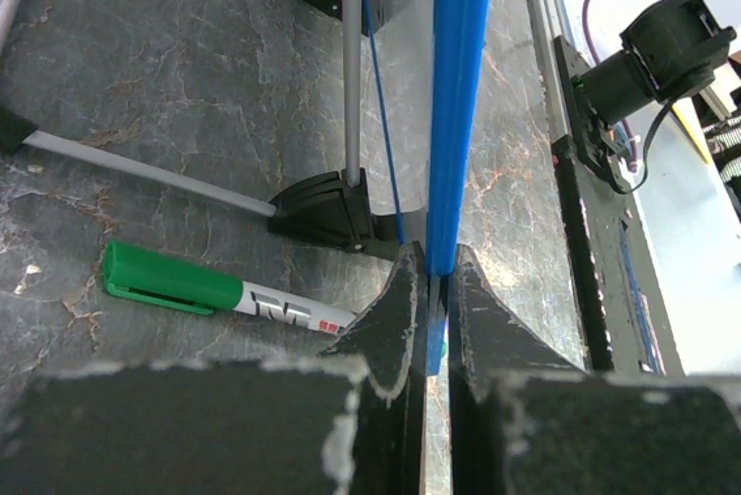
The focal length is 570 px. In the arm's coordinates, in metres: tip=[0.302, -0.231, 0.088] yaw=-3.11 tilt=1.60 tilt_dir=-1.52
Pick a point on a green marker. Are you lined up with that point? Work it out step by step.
Green marker: pixel (149, 278)
Spot straight below the gripper: (276, 355)
Offset right in the picture ≈ -0.050 m
Offset up in the picture ≈ 0.005 m
Picture right, in the arm's axes = (cos(yaw), sin(yaw)) = (cos(-3.11), sin(-3.11)) = (-1.000, -0.032)
Picture up, in the arm's axes = (-sin(yaw), cos(yaw)) = (0.032, -1.000)
Move = offset right × picture right + offset up × picture up = -0.050 × (-1.000, -0.032) + 0.005 × (0.032, -1.000) = (0.050, -0.003) m
Target = tip + move = (0.302, -0.231) + (0.050, -0.003) = (0.352, -0.234) m
Length of the move = √(0.050² + (-0.003)²) = 0.050 m
Lined up (within 0.02 m)? 0.050 ≥ 0.02, so no
